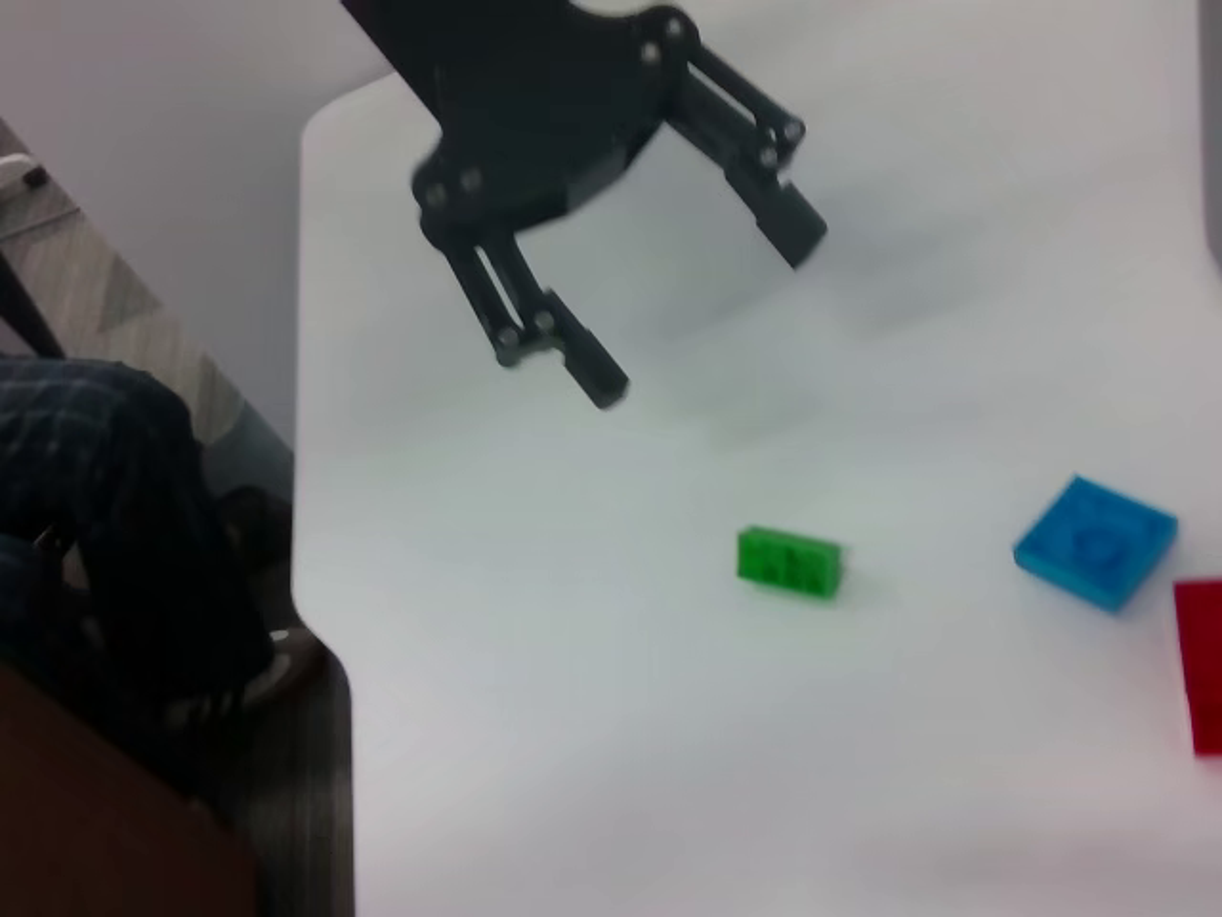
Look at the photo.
Input: If the green block at x=774, y=558 were pushed sideways until it fit snugly against the blue block at x=1096, y=543, which way would it travel in the photo, left or right?
Output: right
Input: From the camera's angle, does the green block at x=774, y=558 head right if it's pushed away from the blue block at x=1096, y=543?
Output: no
